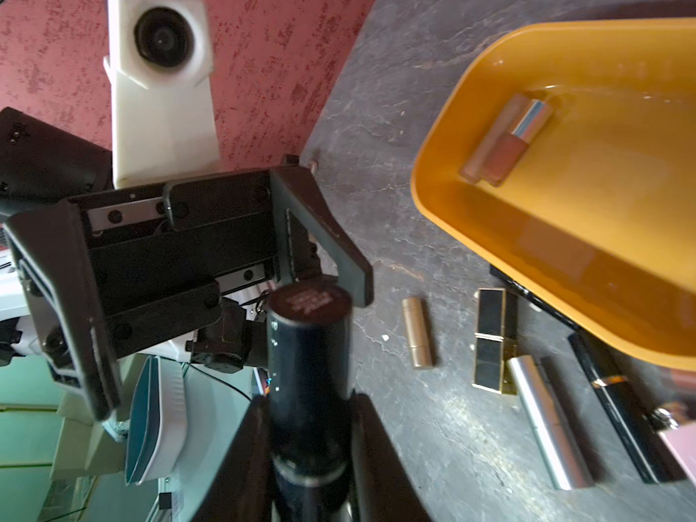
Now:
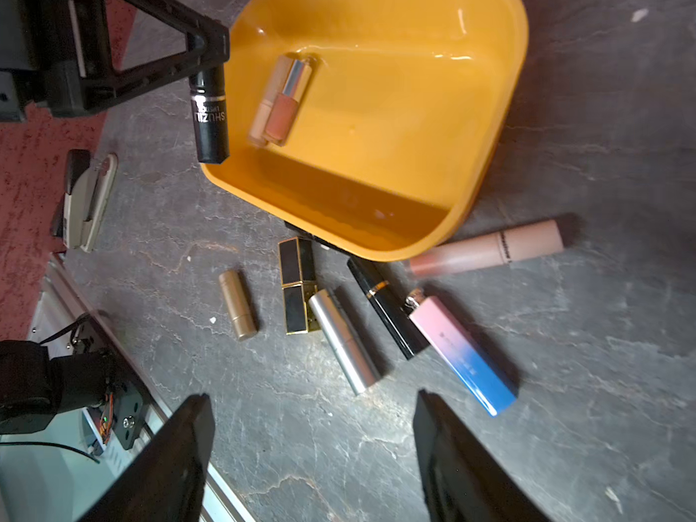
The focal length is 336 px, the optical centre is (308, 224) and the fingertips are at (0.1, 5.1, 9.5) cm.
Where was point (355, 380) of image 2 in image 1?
[558, 472]
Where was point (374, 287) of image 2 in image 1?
[605, 378]
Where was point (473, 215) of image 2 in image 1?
out of view
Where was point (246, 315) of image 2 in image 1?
[425, 347]
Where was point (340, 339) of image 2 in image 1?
[544, 419]
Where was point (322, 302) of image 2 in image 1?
[525, 369]
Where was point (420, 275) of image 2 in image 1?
[684, 387]
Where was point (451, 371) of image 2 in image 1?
out of view
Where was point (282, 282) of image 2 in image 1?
[476, 330]
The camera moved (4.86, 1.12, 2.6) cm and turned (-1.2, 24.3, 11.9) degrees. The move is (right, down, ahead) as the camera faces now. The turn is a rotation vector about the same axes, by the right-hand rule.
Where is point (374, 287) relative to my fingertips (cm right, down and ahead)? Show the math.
In image 1: (605, 378)
Lens distortion: small
Without the rotation = (605, 378) rotated by (1.2, -24.3, -11.9) degrees = (429, 299)
Parallax in x = 429 - 374 = 55 px
Pixels from centre = 429 - 308 = 121 px
Depth = (focal length * move right - pixels from centre * move ahead) / parallax = (336 * 4.86 - 121 * 2.6) / 55 = (1632.96 - 314.6) / 55 = 1318.36 / 55 = 24.0 cm
Right of the camera ~ 4.7 cm
Down from the camera ~ 4.2 cm
From the fingertips = (right, down, depth) - fingertips = (4.7, 4.2, 24.0) - (0.1, 5.1, 9.5) = (4.6, -0.9, 14.5) cm
Between the fingers? no
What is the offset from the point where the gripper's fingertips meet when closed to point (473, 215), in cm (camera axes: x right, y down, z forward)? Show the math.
In image 1: out of view, so can't triangulate
Depth by eye ~ 23.2 cm
Right of the camera = (x - centre x) * depth / focal length = (473 - 308) * 23.2 / 336 = 11.4 cm
Down from the camera = (y - centre y) * depth / focal length = (215 - 224) * 23.2 / 336 = -0.6 cm
From the fingertips = (right, down, depth) - fingertips = (11.4, -0.6, 23.2) - (0.1, 5.1, 9.5) = (11.3, -5.7, 13.7) cm
Between the fingers? no
